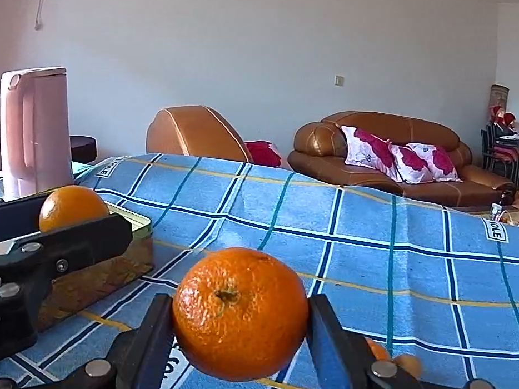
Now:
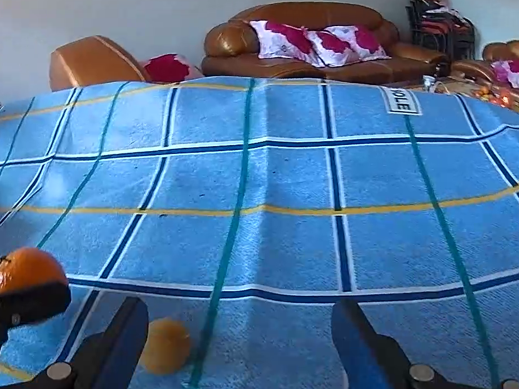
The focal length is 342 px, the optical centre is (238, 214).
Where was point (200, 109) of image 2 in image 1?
[359, 212]
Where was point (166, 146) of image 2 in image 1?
[332, 234]
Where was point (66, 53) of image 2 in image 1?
[178, 116]
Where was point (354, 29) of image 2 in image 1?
[433, 149]
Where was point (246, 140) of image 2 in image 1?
[393, 243]
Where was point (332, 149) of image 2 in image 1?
[449, 259]
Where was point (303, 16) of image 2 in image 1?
[389, 129]
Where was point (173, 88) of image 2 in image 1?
[338, 189]
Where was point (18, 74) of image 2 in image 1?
[117, 119]
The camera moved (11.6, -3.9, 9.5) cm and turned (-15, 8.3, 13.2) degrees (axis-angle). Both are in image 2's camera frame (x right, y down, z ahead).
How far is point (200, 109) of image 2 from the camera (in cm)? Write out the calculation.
In image 1: (359, 212)
Lens distortion: too large to triangulate
Depth by eye ≈ 32.5 cm
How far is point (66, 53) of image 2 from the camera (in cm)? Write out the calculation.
In image 1: (178, 116)
Lens distortion: too large to triangulate
Depth by eye ≈ 122.9 cm
